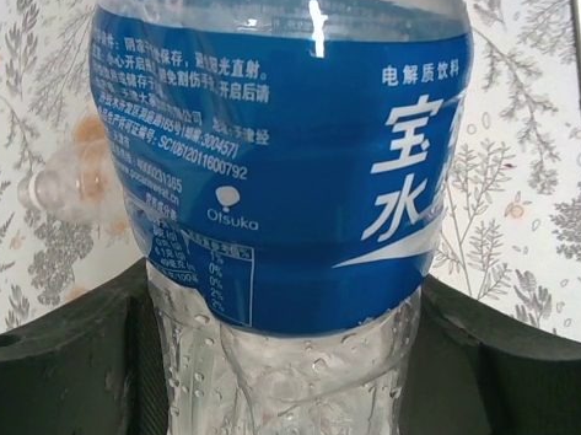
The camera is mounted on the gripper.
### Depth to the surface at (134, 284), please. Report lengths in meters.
I'd estimate 0.110 meters.

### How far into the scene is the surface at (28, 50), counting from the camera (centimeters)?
Close to 42.3 centimeters.

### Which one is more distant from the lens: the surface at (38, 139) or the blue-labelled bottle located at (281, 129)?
The surface at (38, 139), by depth.

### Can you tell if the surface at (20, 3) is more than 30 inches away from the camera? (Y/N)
N

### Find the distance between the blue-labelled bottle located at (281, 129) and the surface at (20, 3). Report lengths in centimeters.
Roughly 48.8 centimeters in a straight line.

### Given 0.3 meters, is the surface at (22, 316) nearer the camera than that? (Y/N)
N

